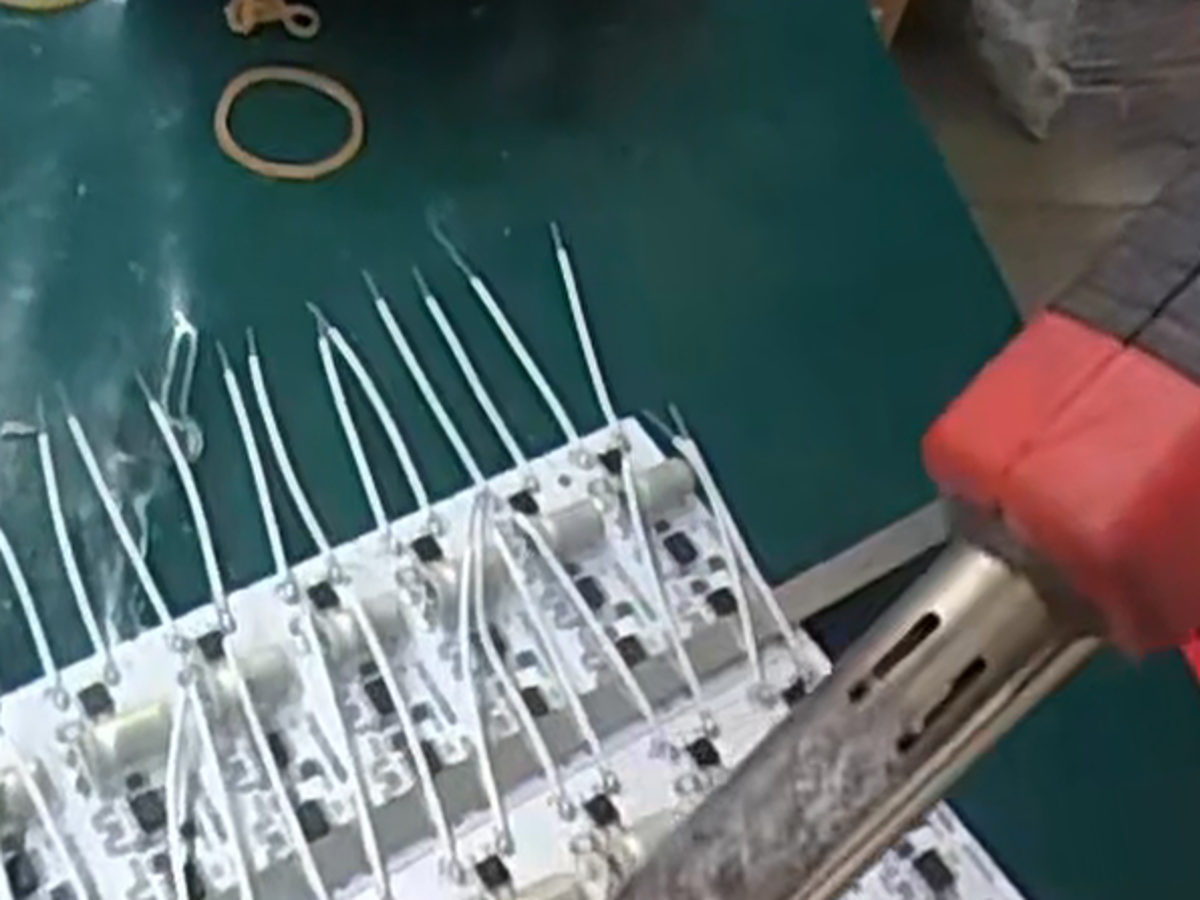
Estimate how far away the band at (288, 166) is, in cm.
31.5
